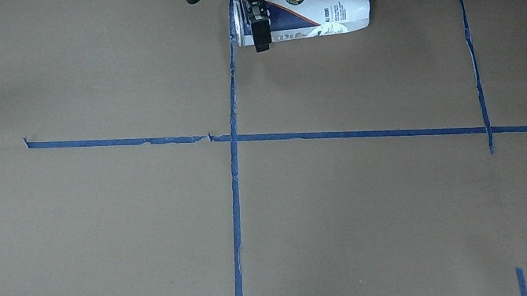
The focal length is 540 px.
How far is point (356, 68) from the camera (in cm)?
88.8
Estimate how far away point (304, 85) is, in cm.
87.5
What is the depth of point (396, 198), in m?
0.809
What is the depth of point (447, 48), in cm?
91.7
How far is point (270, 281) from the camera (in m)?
0.751
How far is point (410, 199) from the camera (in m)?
0.809
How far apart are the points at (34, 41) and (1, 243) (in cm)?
31.6
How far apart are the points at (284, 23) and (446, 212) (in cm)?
37.4
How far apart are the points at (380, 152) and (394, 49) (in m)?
0.184
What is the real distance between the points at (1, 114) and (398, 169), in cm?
61.3
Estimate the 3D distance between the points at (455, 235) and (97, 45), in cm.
62.8
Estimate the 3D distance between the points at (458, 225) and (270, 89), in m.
0.347
